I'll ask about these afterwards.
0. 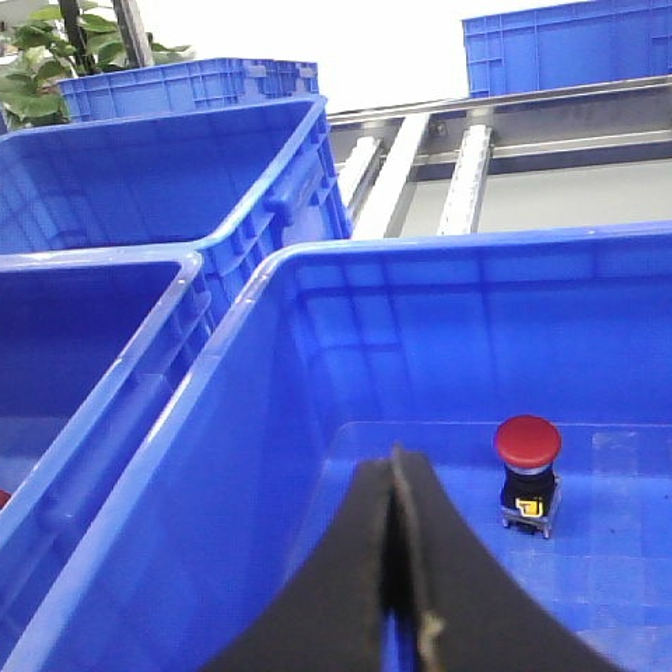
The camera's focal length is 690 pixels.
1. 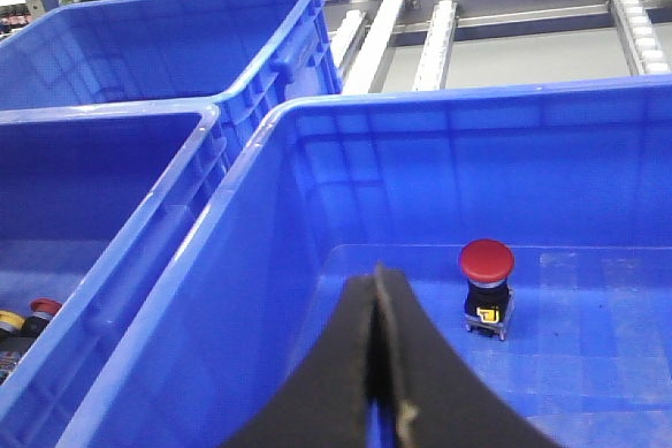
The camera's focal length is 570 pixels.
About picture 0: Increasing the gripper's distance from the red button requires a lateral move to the left.
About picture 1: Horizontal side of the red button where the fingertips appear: left
